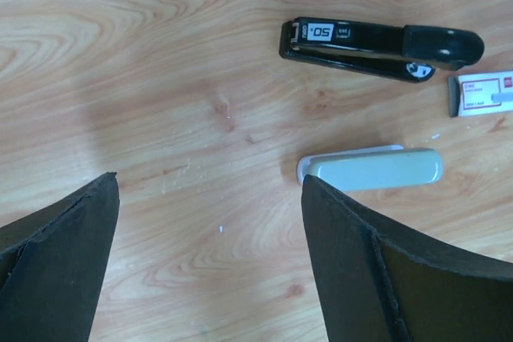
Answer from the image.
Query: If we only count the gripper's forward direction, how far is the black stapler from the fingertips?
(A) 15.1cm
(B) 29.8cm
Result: (A) 15.1cm
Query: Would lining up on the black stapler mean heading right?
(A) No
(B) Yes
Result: (B) Yes
